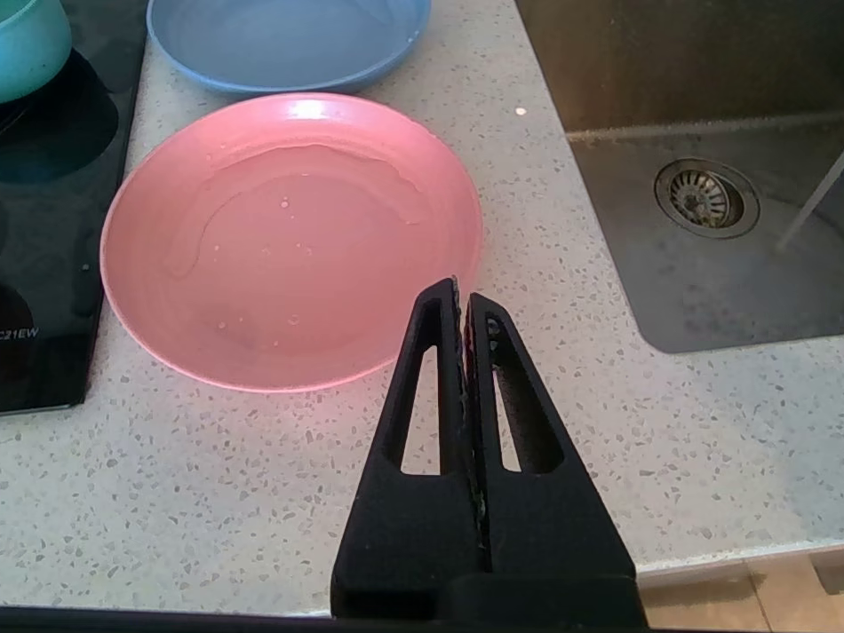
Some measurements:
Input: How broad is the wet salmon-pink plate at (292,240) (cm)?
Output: 19.4
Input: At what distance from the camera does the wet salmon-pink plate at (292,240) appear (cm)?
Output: 33.2
